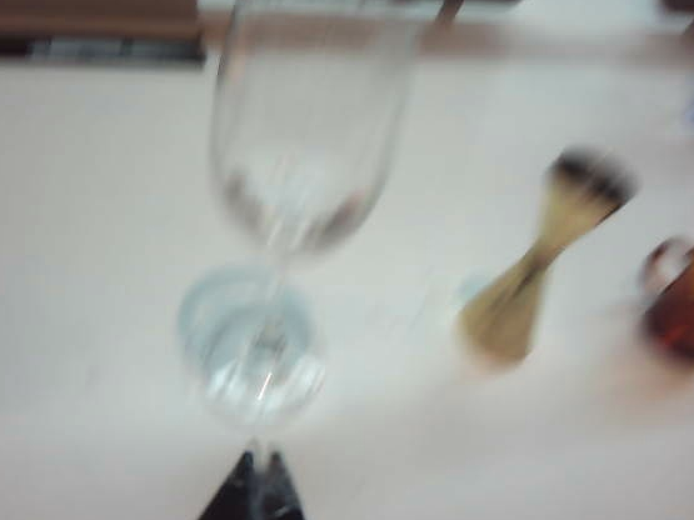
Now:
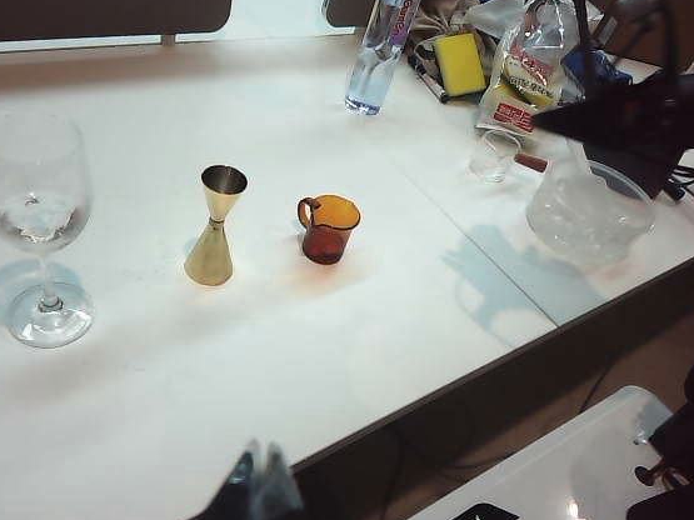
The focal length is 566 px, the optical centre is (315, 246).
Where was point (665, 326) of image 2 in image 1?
out of view
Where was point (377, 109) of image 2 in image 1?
out of view
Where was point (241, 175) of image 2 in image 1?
[614, 179]
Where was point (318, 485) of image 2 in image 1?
out of view
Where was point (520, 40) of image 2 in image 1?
out of view
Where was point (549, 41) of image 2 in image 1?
out of view
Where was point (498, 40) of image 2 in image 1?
out of view
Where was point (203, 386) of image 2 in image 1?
out of view
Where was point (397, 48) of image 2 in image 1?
out of view
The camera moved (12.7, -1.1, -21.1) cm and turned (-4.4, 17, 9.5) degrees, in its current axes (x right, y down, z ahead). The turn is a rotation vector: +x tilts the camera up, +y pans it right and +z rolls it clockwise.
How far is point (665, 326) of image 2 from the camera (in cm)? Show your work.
In image 1: out of view, so can't triangulate
Depth ≈ 176.1 cm
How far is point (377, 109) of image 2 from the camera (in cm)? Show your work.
In image 1: out of view, so can't triangulate
Depth ≈ 93.5 cm
